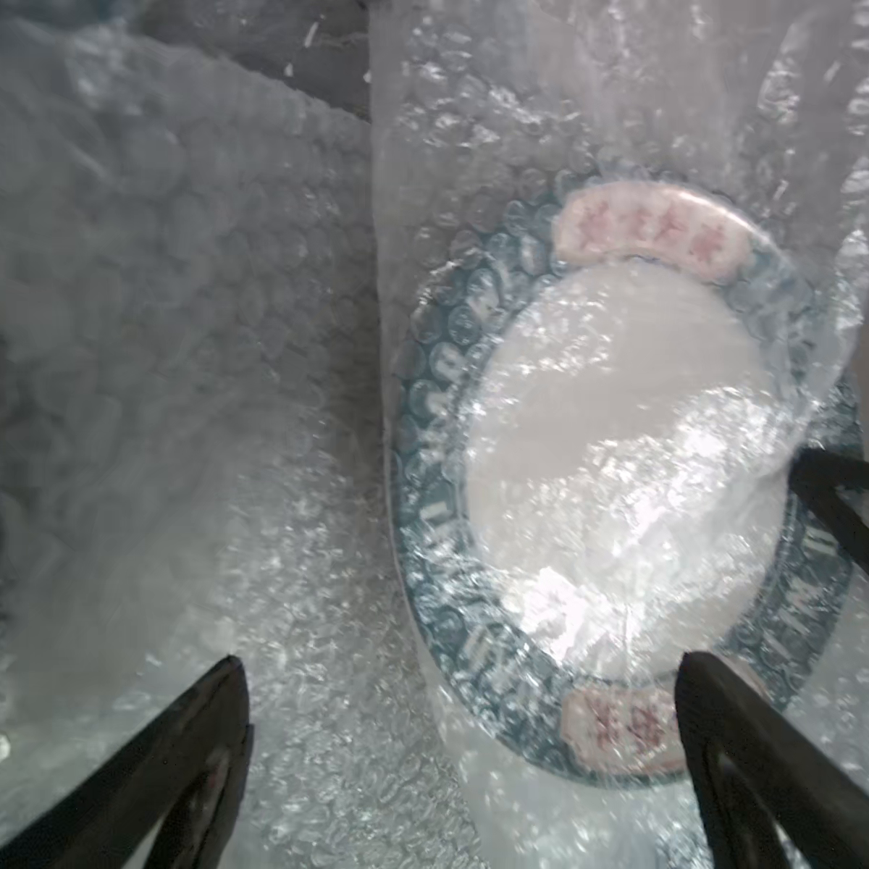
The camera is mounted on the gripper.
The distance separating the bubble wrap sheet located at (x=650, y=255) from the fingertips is 5.4 inches.
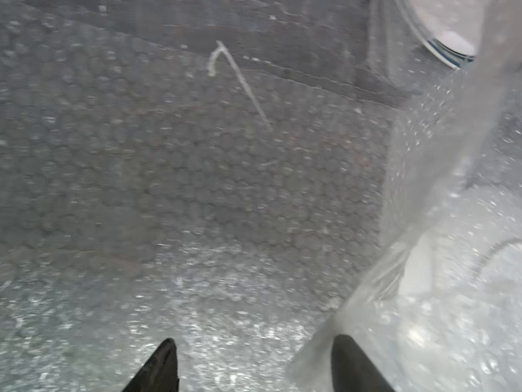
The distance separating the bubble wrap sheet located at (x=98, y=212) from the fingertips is 5.2 inches.
